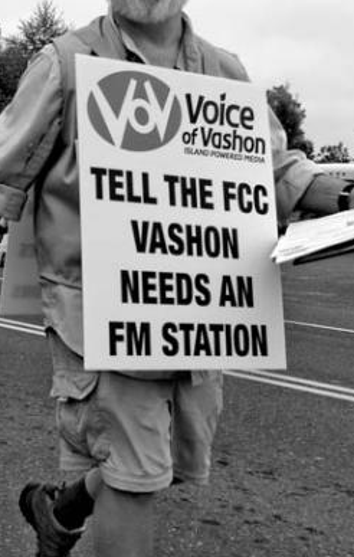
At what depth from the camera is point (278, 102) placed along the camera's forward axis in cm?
7438

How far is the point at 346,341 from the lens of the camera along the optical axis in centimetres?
975

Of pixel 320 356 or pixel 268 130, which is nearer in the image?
pixel 268 130

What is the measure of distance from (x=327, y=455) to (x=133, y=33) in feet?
9.83

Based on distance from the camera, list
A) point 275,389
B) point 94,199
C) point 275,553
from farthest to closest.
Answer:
point 275,389 > point 275,553 > point 94,199

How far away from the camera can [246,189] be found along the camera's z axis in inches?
111

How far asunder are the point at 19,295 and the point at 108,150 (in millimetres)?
598

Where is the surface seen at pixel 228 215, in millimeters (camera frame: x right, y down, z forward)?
(133, -165, 2761)

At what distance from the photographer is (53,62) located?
2.66 meters

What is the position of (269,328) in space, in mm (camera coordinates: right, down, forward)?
(247, 134, 2811)

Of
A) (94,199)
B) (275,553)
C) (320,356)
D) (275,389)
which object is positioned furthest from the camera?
(320,356)

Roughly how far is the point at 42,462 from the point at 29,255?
2.10 m

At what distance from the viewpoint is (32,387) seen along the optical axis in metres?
6.69

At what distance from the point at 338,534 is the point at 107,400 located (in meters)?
1.75

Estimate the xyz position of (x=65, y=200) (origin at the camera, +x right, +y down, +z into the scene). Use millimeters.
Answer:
(-285, -199, 2701)

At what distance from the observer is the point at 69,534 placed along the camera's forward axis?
3141mm

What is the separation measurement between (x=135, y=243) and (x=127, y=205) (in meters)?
0.10

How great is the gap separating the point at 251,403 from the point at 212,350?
12.7ft

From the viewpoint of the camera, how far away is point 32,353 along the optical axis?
8052mm

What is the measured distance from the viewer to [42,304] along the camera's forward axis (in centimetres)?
289

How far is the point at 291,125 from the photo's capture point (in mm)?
73981

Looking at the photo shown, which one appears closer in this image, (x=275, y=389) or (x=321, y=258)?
(x=321, y=258)

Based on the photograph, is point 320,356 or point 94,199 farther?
point 320,356
